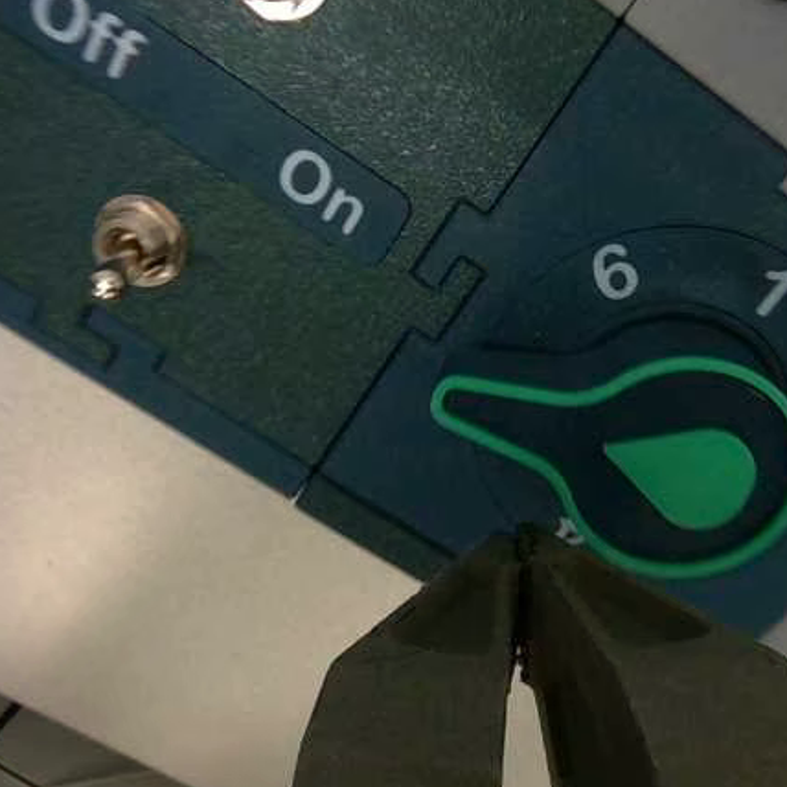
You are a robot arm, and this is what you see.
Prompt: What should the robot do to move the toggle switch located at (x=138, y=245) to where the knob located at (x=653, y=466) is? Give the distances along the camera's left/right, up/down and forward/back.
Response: 8.9 centimetres right / 3.9 centimetres down / 0.9 centimetres back

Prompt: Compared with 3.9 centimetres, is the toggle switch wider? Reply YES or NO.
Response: NO

